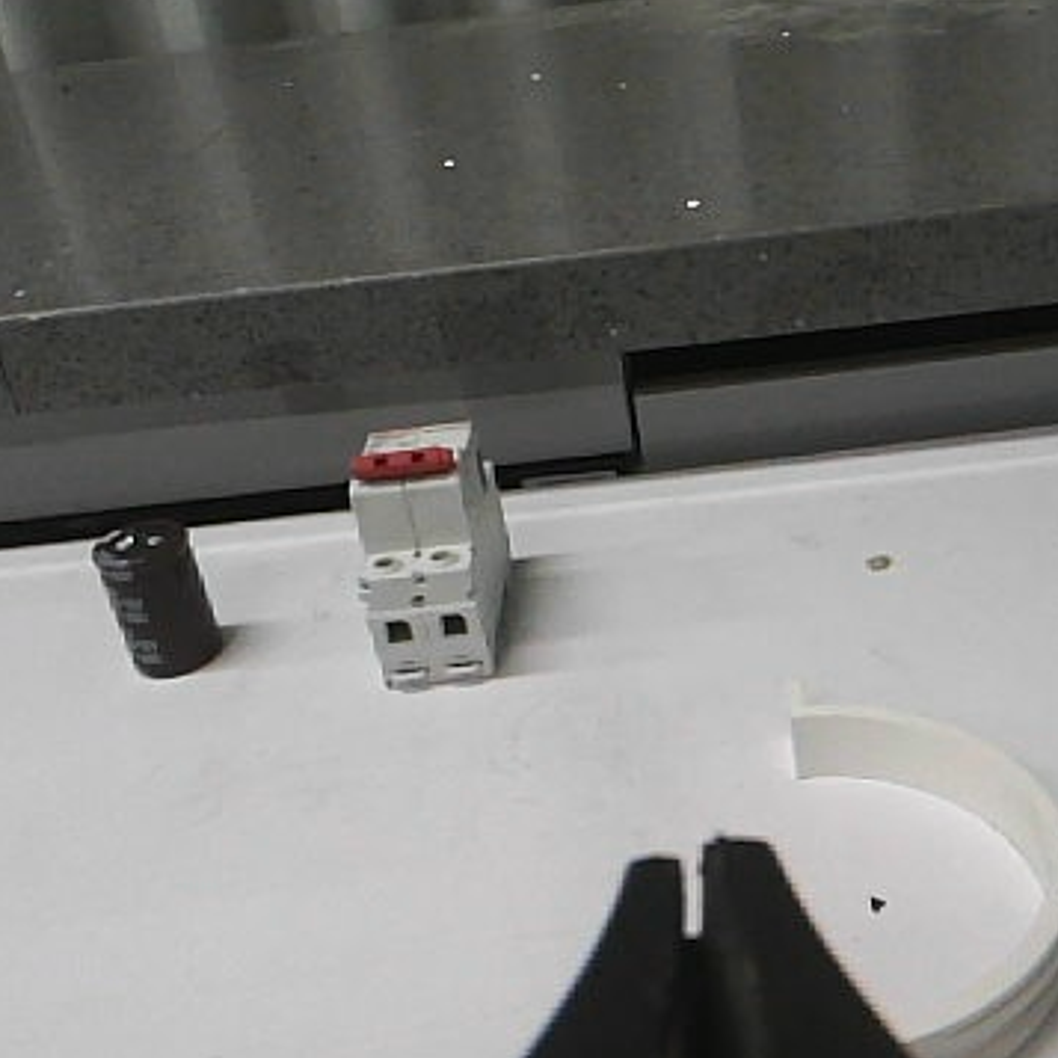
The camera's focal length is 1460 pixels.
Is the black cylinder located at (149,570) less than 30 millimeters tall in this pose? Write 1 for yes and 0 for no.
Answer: 0
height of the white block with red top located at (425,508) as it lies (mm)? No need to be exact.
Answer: 73 millimeters.
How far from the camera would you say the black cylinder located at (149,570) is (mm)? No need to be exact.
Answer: 477 millimeters.
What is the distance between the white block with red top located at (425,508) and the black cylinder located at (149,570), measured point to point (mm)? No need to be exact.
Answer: 97 millimeters.
